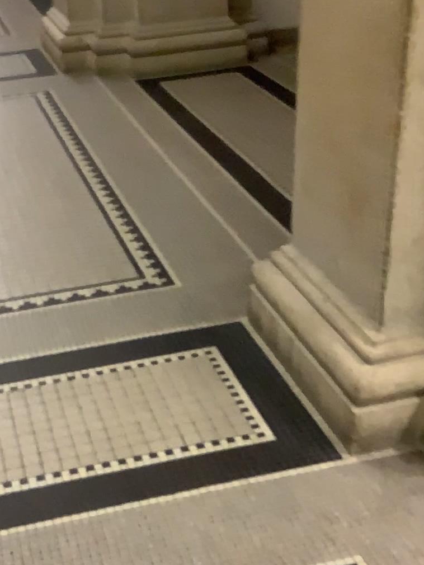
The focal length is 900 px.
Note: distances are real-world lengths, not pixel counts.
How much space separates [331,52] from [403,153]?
351mm

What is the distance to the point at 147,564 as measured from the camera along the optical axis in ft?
5.97

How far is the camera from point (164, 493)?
6.63 ft

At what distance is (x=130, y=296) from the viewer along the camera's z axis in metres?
2.91

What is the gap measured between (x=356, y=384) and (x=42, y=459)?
772mm

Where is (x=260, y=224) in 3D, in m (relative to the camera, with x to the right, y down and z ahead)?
(0.18, -0.21, 3.41)

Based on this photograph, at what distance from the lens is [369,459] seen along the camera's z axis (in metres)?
2.13

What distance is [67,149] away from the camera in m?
4.24

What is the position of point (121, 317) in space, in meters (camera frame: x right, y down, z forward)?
(-0.28, 0.11, 2.79)

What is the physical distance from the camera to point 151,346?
2.61 m

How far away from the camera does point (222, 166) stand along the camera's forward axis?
398 cm

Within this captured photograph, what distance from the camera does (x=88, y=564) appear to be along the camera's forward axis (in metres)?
1.82

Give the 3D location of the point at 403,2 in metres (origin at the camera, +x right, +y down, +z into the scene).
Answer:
(0.38, -0.55, 1.87)

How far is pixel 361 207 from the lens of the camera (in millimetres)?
2153

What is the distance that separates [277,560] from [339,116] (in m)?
1.01
